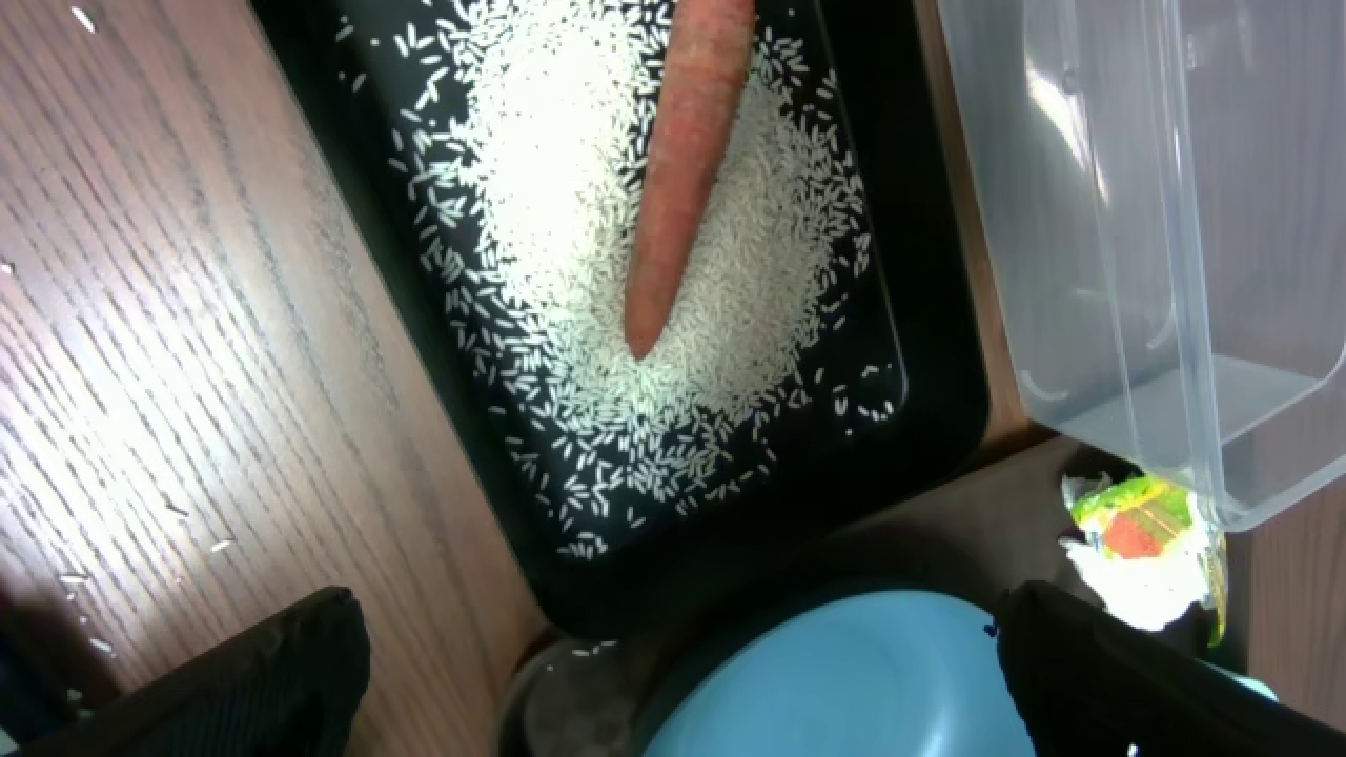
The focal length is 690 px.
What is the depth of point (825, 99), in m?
0.256
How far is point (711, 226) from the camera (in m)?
0.255
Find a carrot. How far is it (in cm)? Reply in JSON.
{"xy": [707, 59], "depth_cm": 21.5}
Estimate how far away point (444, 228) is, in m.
0.228
